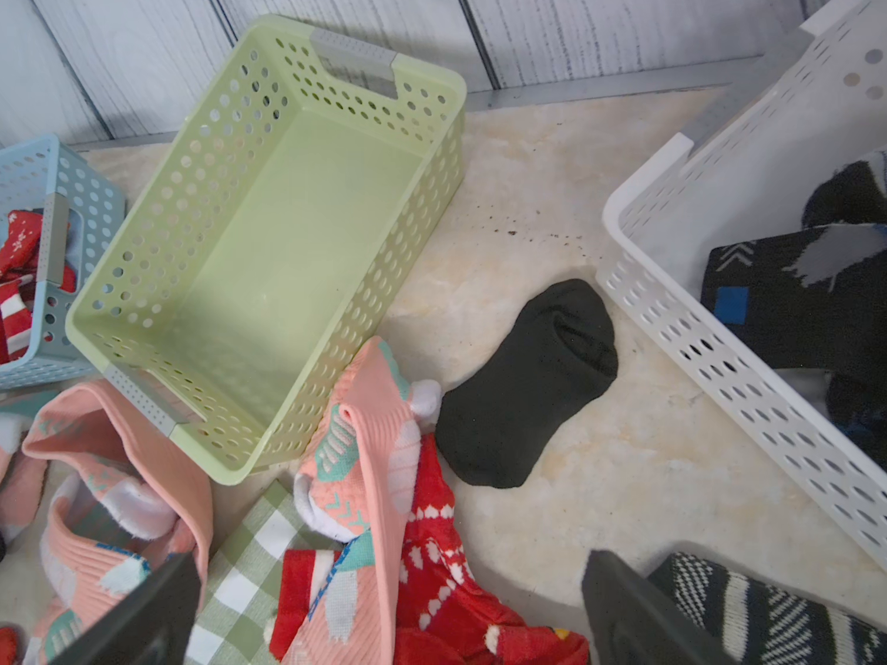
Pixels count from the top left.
**Question:** Counting everything to the gripper's right as seen by the camera, is the plain black sock at column 527, row 388 one of the things counted?
A. no
B. yes
**Answer:** B. yes

**Question:** Which side should I shove the empty green basket at column 266, row 234 from, right or left, so it slides out of the frame across the closer side edge?
A. right
B. left
**Answer:** A. right

